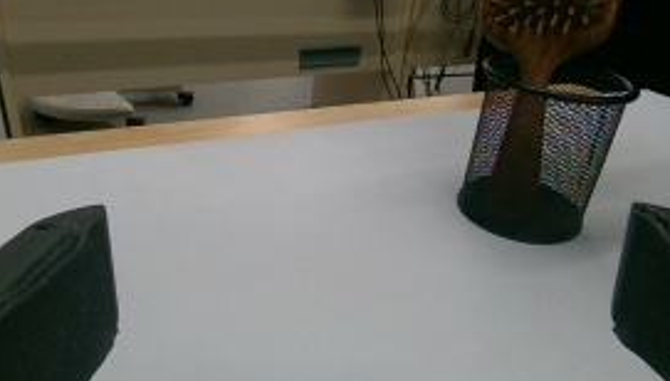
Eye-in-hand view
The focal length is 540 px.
Of pixel (381, 367) and pixel (606, 285), the one with the larger depth is pixel (606, 285).
The difference in camera distance, pixel (228, 11) minus pixel (510, 102), is 112.1 cm.
In camera coordinates, pixel (72, 70) has a depth of 132.1 cm.
Of pixel (233, 352) and pixel (6, 92), the shallower in depth is pixel (233, 352).
